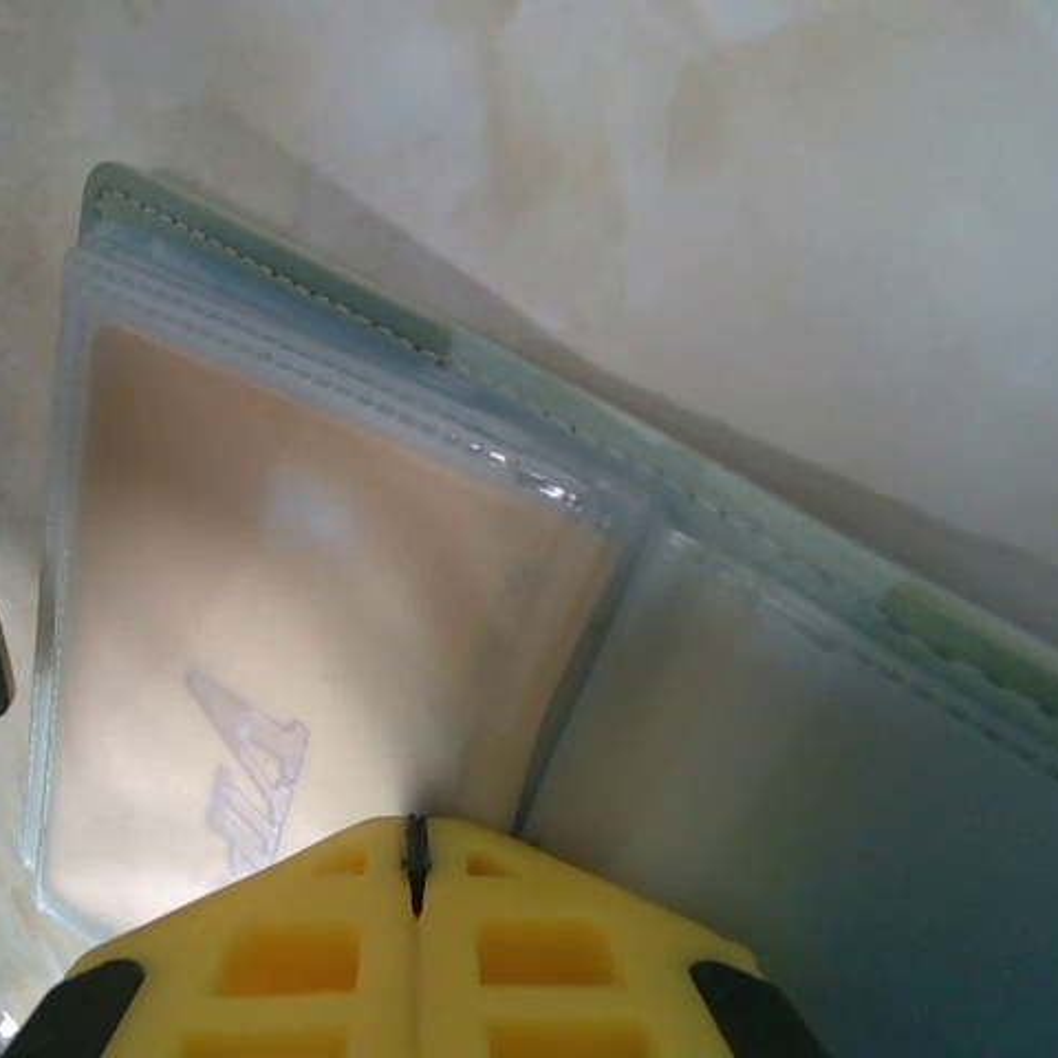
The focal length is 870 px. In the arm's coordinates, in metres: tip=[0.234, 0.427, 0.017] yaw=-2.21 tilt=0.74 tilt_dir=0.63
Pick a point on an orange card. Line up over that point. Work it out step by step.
Orange card: pixel (307, 642)
Where the gripper would land: (459, 840)
Gap right in the picture ≈ -0.013 m
Gap up in the picture ≈ 0.023 m
Picture right, in the arm's axes = (cos(yaw), sin(yaw)) = (cos(-2.21), sin(-2.21)) = (-0.597, -0.803)
Picture up, in the arm's axes = (-sin(yaw), cos(yaw)) = (0.803, -0.597)
Move = gap right × picture right + gap up × picture up = -0.013 × (-0.597, -0.803) + 0.023 × (0.803, -0.597) = (0.026, -0.003) m
Target = tip + move = (0.234, 0.427) + (0.026, -0.003) = (0.260, 0.424) m
Length of the move = √(0.026² + (-0.003)²) = 0.026 m
Lined up already (within 0.02 m)? 0.026 ≥ 0.02, so no
